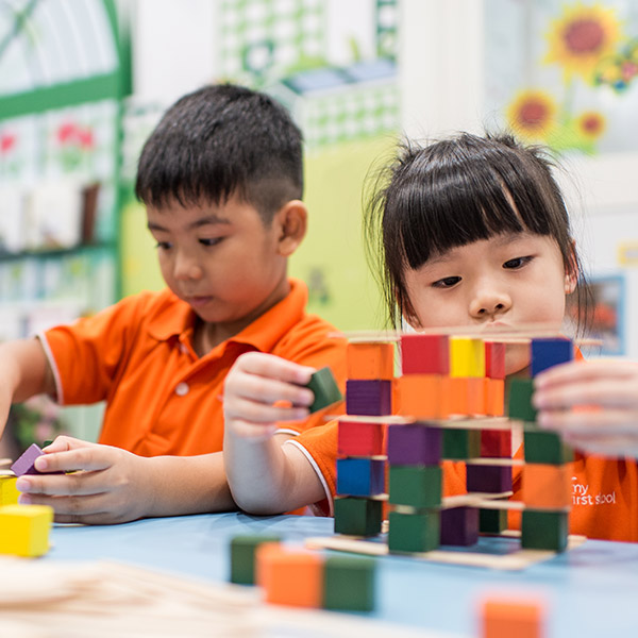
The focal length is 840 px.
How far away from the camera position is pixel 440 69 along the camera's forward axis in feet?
5.70

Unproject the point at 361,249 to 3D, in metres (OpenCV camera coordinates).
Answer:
(0.09, -0.15, 1.78)

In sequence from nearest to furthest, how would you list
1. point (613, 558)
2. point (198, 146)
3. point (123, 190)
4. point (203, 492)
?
point (613, 558) < point (203, 492) < point (198, 146) < point (123, 190)

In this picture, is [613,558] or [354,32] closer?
[613,558]

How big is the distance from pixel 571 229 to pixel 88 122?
4.74ft

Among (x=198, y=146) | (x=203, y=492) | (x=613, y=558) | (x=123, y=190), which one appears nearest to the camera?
(x=613, y=558)

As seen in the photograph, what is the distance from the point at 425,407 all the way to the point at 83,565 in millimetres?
260

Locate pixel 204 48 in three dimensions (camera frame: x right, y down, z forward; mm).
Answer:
(-277, -655, 2033)

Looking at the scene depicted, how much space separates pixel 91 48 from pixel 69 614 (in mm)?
1950

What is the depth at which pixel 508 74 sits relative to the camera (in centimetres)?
171

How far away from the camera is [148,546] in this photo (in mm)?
663

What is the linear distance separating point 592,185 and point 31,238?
139 centimetres

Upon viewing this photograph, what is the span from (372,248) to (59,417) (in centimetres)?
105

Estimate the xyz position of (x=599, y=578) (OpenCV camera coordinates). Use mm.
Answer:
(179, 166, 535)

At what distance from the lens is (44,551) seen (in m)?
0.61

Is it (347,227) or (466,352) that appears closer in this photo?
(466,352)

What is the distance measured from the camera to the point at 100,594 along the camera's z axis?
46cm

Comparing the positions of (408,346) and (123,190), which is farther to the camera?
(123,190)

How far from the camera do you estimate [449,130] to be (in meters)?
1.69

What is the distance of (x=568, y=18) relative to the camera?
1650 mm

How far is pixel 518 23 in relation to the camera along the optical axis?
1705 mm

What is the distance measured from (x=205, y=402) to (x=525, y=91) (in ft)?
3.14

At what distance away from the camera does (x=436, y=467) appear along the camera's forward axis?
0.60 metres
